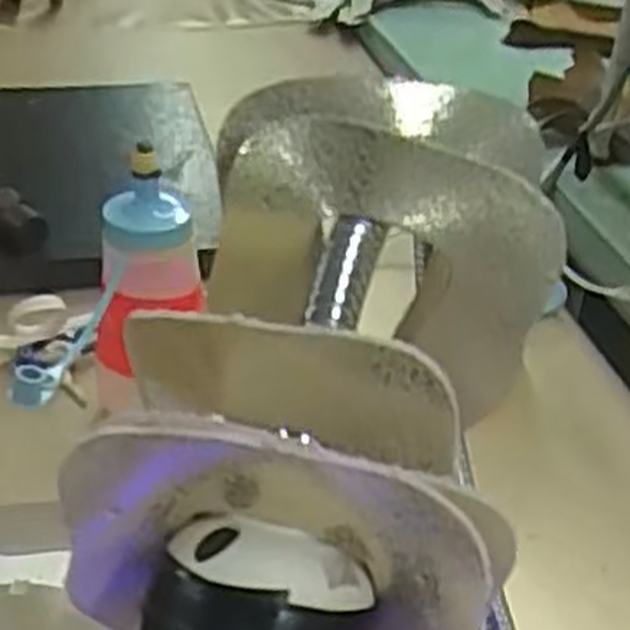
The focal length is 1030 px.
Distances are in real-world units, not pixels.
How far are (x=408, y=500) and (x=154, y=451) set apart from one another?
3.8cm

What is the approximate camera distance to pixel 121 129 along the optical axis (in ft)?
3.097

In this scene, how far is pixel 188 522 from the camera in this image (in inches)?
6.47

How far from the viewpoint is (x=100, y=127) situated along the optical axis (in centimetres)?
98.5

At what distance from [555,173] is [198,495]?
28.04 inches

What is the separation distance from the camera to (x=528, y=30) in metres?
1.106

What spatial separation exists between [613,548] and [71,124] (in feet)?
2.113

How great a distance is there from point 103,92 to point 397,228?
0.796m

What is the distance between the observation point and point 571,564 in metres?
0.513

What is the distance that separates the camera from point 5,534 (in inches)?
19.60

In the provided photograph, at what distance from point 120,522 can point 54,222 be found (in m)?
0.569

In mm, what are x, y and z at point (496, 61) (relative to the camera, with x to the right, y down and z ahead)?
(205, -282, 1184)

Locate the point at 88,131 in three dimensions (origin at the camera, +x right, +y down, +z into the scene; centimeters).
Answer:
(-20.5, -16.4, 97.4)

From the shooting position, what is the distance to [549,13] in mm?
1149

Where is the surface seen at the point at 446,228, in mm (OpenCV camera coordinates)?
(24, -15, 187)

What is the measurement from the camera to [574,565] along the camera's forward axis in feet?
1.684

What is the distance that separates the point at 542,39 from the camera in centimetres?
110.6
